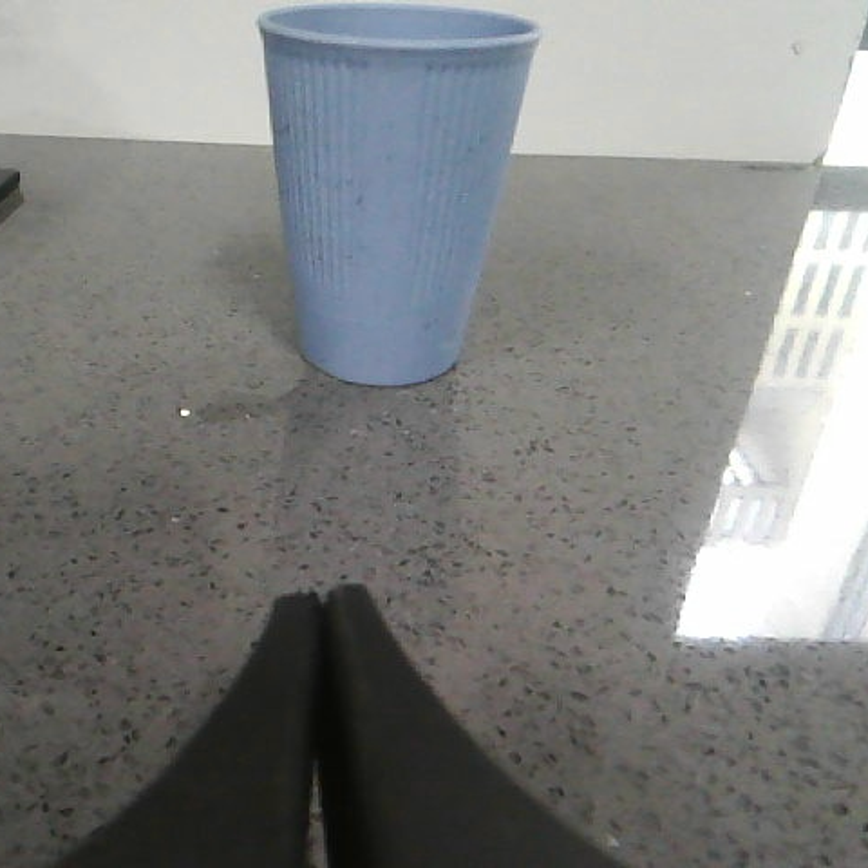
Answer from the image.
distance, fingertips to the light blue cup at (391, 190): 15.8cm
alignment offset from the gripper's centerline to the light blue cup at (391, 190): right 1.8cm, then up 4.3cm
